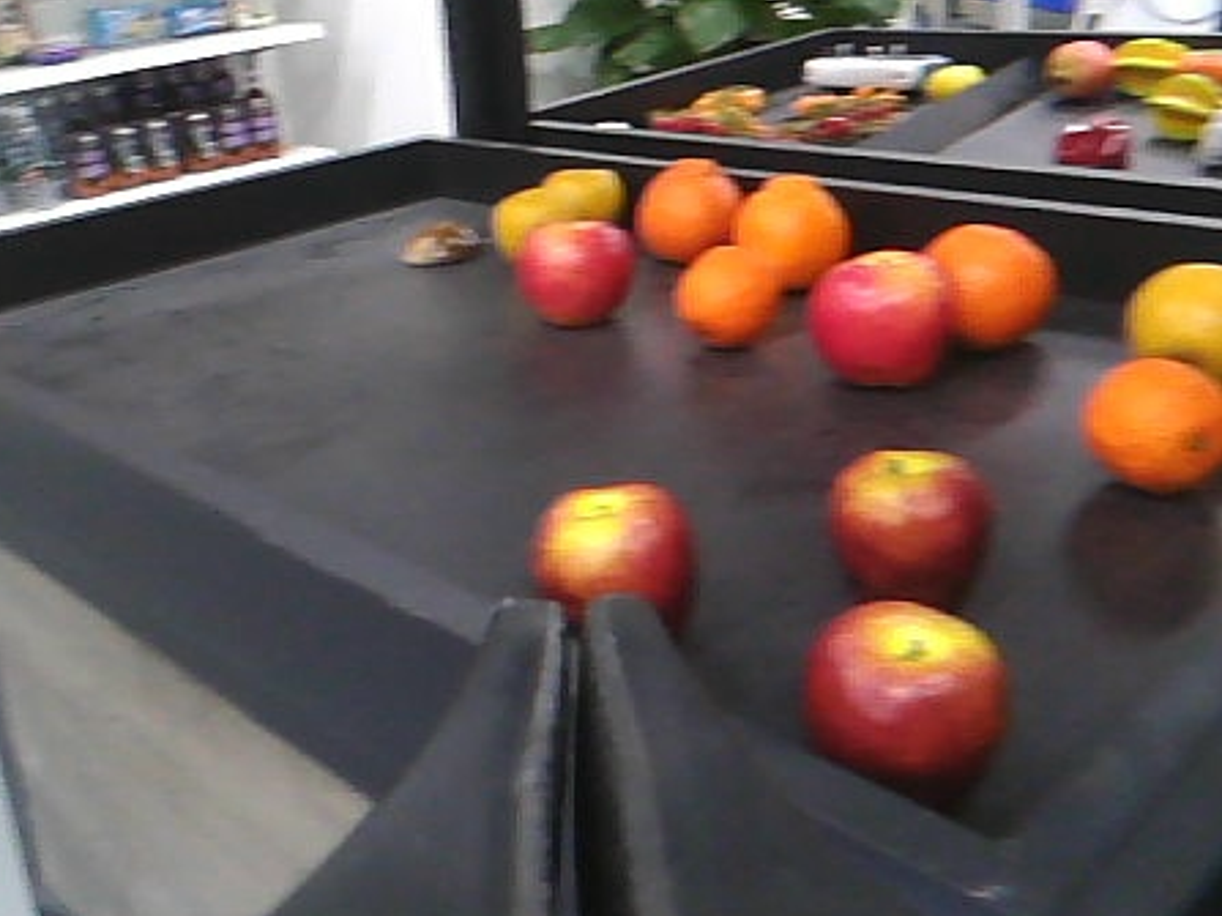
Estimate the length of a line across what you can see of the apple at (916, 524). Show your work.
Actual size ≈ 7.1 cm
Opposite edges: (829, 508), (987, 538)
Size in the image = √((987 − 829)² + (538 − 508)²) = 161 px
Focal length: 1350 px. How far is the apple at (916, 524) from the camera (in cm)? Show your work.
Distance from the camera = focal length × actual size / size in the image = 1350 × 7.1 / 161 = 59.5 cm
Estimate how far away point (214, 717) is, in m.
0.917
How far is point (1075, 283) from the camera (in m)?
1.068
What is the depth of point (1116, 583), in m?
0.659
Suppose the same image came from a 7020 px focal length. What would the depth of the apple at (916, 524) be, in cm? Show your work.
Distance from the camera = focal length × actual size / size in the image = 7020 × 7.1 / 161 = 309.6 cm
